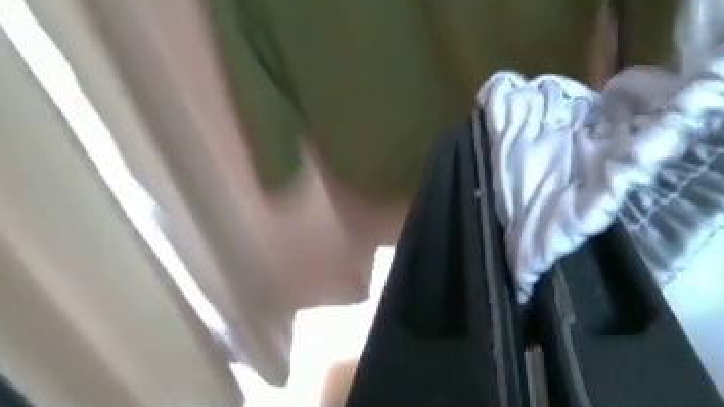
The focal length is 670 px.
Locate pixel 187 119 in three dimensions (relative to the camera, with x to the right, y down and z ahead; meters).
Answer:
(-0.191, -0.095, 0.765)

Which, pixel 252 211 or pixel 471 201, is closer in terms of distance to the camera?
pixel 471 201

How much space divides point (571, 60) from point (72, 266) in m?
0.589

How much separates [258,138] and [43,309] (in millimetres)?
327

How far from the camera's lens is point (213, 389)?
1010mm

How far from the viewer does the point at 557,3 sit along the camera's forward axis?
0.520 meters

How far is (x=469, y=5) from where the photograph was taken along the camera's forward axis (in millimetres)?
555

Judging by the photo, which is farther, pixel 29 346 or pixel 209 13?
pixel 29 346

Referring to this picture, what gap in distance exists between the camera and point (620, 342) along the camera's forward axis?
0.077 meters

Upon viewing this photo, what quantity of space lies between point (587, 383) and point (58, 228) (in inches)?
29.72

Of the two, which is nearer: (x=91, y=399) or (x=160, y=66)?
(x=160, y=66)

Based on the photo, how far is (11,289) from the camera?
783 mm

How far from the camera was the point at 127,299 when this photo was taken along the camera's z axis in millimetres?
845

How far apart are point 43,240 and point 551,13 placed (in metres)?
0.579

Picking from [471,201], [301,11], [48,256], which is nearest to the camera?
[471,201]

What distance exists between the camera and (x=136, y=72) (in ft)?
2.221

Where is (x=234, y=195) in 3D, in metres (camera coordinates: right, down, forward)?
(-0.155, -0.013, 0.855)

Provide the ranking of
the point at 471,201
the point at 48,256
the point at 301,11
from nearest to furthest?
the point at 471,201
the point at 301,11
the point at 48,256

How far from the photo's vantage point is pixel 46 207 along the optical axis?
72.6 cm

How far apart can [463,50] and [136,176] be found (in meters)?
0.363

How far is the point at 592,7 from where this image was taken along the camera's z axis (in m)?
0.511

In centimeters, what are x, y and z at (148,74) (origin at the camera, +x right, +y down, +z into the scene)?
(-21.5, -13.3, 70.4)

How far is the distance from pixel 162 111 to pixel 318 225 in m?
0.289
